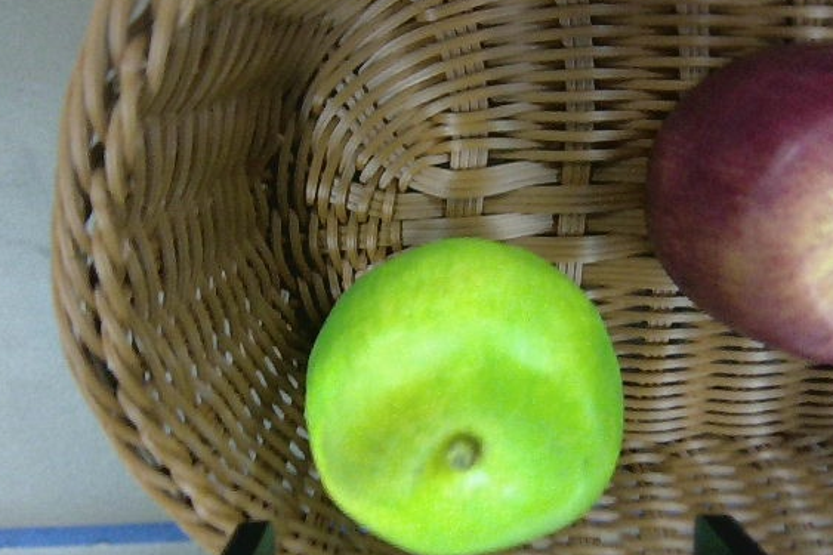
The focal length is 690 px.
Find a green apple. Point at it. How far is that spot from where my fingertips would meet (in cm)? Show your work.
Where the fingertips would meet: at (479, 533), depth: about 16.0 cm
Green apple: at (463, 392), depth: about 14.8 cm
Ahead = object depth - fingertip depth = 14.8 - 16.0 = -1.2 cm
Right of the fingertips: about -0.4 cm
Down from the fingertips: about -3.5 cm
Distance = sqrt(ahead^2 + right^2 + down^2) = sqrt((-1.2)^2 + (-0.4)^2 + (-3.5)^2) = 3.7 cm
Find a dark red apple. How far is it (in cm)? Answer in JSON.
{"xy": [773, 181], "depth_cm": 15.0}
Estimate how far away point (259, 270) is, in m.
0.21
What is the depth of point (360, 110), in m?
0.20
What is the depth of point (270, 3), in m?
0.15
